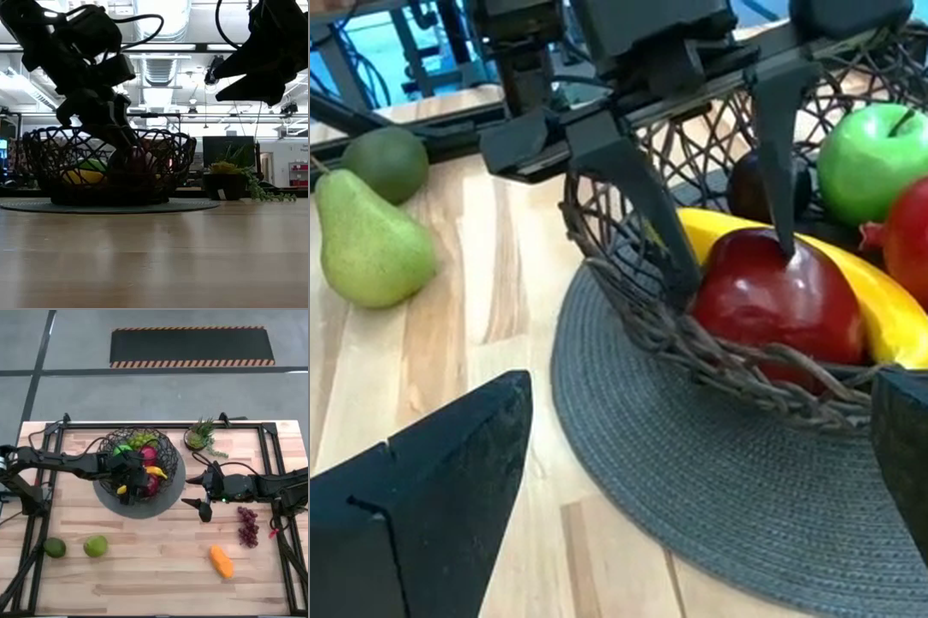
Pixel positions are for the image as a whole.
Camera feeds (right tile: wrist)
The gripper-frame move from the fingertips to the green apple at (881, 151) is 120 millimetres right, 25 millimetres up and 247 millimetres forward.
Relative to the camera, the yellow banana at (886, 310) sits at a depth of 260 millimetres.
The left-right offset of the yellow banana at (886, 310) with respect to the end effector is 94 millimetres right.
